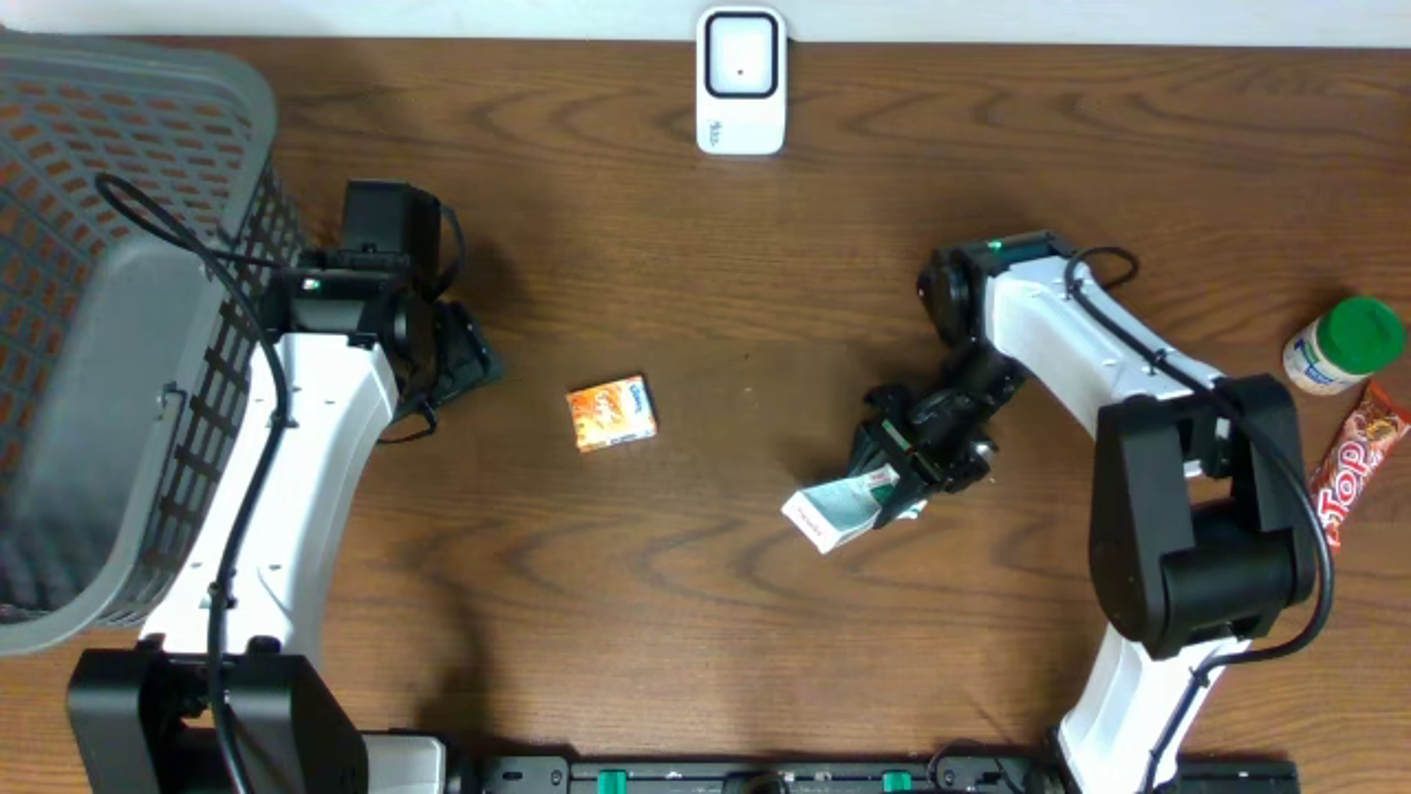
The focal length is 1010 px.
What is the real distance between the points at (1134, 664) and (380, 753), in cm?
43.4
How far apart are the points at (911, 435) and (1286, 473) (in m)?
0.313
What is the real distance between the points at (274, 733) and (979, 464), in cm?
56.6
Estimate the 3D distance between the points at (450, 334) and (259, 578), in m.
0.320
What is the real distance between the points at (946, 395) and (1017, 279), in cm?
13.7
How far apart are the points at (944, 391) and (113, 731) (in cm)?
56.7
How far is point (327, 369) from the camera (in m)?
0.514
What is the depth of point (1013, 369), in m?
0.730
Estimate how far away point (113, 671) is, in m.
0.407
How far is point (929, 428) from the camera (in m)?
0.772
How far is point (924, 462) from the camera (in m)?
0.772
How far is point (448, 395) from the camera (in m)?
0.727
